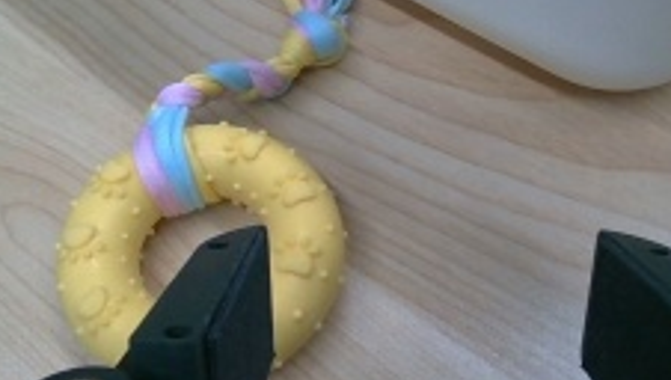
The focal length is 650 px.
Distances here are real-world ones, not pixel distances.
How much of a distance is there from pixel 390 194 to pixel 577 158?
53mm

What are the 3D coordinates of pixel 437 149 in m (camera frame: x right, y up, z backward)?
(0.029, 0.011, -0.182)

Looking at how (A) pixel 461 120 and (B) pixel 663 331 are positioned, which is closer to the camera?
(B) pixel 663 331

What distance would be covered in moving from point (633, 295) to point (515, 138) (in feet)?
0.33

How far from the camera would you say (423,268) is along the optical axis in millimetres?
163

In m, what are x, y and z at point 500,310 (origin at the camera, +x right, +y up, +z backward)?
(0.041, -0.030, -0.155)

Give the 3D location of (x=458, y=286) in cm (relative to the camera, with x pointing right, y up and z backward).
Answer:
(3.1, -2.4, -15.9)

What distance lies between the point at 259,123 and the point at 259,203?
1.59 inches

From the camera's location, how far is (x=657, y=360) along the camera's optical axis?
0.08m

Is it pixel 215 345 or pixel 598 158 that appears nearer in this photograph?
pixel 215 345

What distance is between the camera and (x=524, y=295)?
0.16 metres

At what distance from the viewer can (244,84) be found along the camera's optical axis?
7.21 inches

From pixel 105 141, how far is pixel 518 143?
0.12 meters

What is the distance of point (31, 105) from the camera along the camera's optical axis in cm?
20.5

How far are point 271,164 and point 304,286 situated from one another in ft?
0.10

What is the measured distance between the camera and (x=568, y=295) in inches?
6.12

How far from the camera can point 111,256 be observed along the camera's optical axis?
158mm

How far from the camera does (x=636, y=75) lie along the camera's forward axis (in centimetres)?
16.7

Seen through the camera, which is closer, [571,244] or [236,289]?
[236,289]

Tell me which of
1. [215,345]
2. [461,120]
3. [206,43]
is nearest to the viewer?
[215,345]

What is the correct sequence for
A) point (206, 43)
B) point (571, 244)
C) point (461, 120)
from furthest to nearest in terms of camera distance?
point (206, 43) > point (461, 120) > point (571, 244)

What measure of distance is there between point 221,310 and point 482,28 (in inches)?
5.16

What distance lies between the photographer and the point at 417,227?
0.557 ft
